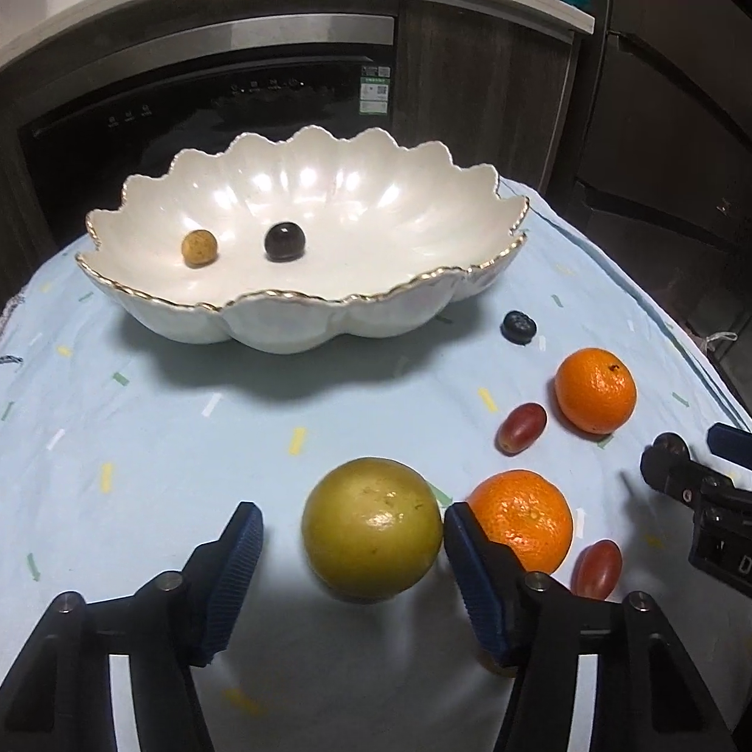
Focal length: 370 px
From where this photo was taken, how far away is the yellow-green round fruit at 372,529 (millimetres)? 103 mm
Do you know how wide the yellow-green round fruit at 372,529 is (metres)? 0.044 m
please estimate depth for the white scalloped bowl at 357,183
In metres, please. 0.291 m
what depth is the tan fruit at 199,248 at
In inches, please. 8.9 in
